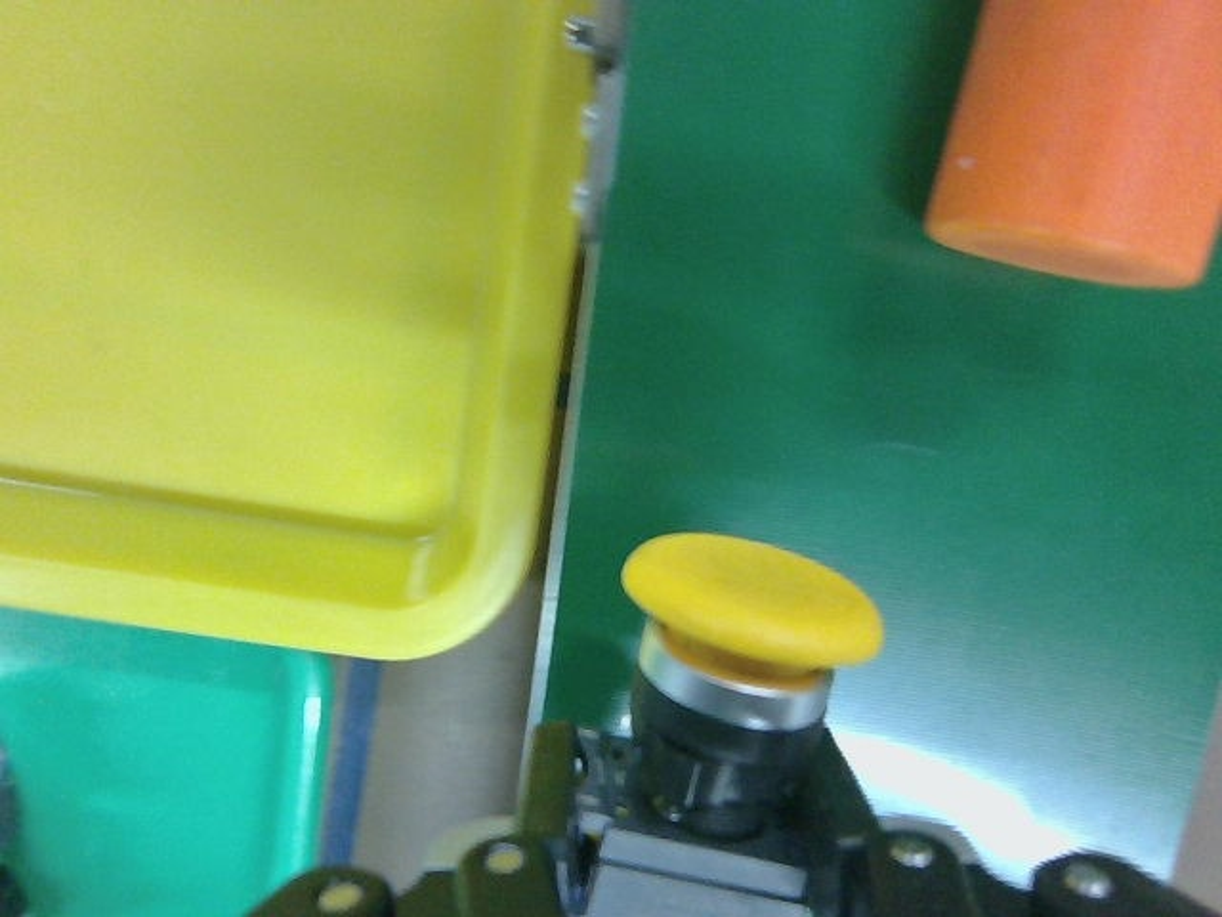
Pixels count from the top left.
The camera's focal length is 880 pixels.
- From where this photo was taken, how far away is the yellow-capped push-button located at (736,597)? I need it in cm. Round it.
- approximately 13 cm
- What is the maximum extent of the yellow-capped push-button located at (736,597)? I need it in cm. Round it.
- approximately 4 cm
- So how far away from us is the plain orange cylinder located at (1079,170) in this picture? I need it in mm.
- approximately 145 mm
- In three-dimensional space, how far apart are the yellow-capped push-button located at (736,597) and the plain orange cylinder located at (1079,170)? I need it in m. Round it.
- approximately 0.09 m
